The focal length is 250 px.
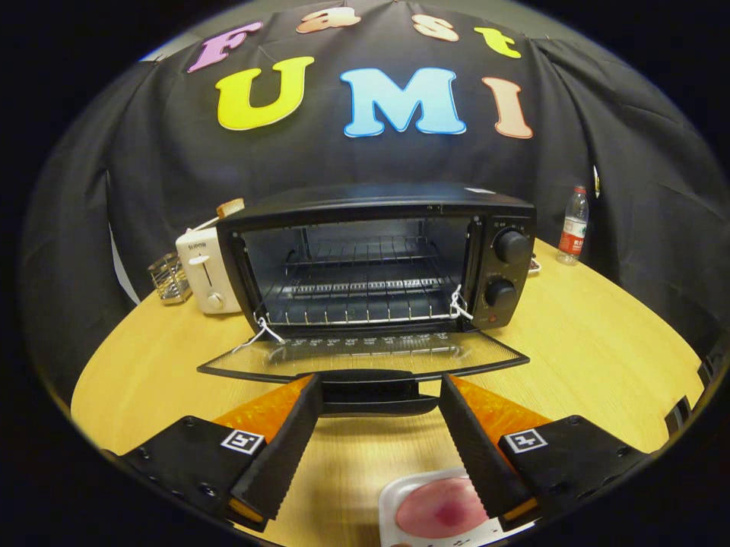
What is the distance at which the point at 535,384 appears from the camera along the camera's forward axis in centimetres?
20.0

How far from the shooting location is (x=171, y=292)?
424mm

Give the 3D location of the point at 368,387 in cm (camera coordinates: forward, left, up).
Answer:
(14.0, -0.1, -8.1)

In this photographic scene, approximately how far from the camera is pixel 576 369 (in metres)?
0.20

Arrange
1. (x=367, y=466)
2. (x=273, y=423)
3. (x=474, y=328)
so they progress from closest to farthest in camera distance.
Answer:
(x=273, y=423) → (x=367, y=466) → (x=474, y=328)

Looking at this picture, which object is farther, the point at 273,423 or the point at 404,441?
the point at 404,441

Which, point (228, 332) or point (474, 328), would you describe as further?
point (228, 332)

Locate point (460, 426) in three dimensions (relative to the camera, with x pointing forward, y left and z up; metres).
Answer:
(0.090, -0.044, -0.083)

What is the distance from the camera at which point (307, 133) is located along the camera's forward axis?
574 millimetres

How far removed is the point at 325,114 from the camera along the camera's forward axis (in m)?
0.55

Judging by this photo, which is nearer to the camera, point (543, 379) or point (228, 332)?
point (543, 379)

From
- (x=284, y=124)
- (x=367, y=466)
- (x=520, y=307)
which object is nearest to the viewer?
(x=367, y=466)

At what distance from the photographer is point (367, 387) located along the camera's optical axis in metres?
0.14

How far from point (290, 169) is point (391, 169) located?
27.7 cm

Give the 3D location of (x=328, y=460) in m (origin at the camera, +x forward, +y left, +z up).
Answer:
(0.154, 0.037, -0.183)

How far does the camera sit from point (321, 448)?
167 mm

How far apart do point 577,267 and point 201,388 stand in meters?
0.76

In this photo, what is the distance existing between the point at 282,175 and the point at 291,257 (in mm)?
371

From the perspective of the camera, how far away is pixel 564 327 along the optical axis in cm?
26.9

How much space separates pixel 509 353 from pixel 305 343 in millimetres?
249

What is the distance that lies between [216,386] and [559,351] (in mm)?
437

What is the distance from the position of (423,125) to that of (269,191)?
48.5 cm

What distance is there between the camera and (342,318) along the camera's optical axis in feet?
0.96
